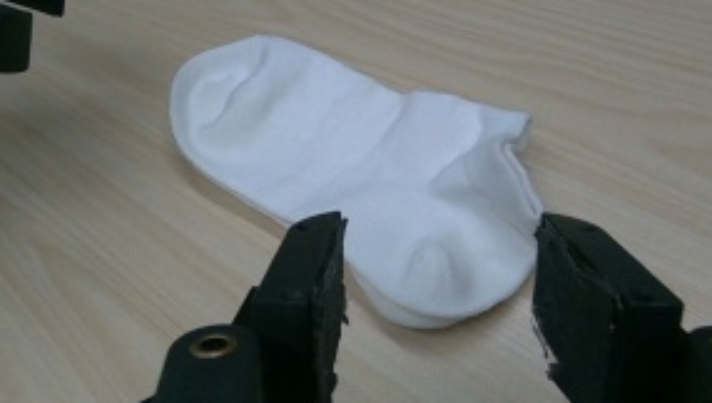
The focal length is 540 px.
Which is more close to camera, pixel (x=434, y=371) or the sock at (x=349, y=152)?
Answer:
pixel (x=434, y=371)
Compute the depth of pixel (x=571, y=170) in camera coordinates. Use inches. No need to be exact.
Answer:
roughly 8 in
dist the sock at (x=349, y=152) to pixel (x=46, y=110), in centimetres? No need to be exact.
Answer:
roughly 18 cm
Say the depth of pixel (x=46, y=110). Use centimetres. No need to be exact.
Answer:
roughly 30 cm
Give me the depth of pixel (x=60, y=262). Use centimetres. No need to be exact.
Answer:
roughly 23 cm
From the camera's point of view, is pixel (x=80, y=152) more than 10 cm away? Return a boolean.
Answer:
true
